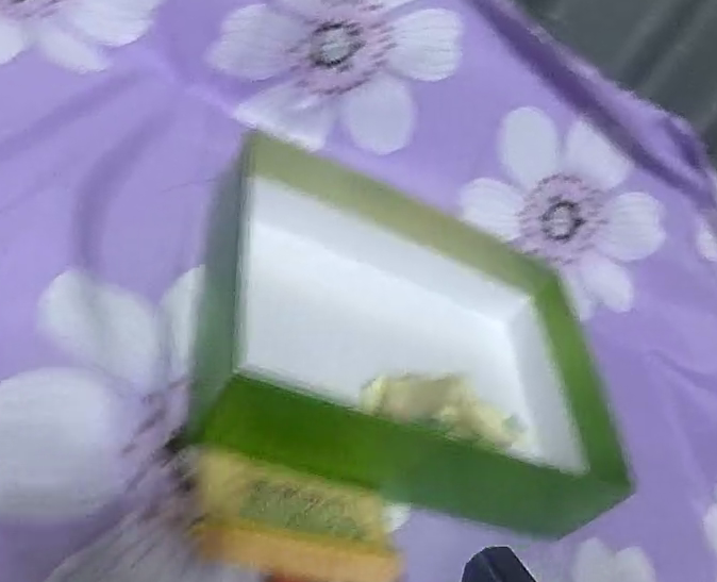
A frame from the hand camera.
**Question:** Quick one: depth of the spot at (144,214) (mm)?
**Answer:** About 396 mm.

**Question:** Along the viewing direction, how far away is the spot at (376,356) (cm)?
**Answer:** I'd say 42.9 cm.

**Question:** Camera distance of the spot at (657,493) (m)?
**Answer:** Roughly 0.518 m.

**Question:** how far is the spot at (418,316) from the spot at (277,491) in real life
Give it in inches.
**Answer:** Around 8.8 in, point to point.

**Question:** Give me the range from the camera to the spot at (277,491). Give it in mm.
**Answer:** Maybe 294 mm.

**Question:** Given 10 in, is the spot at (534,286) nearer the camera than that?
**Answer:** No

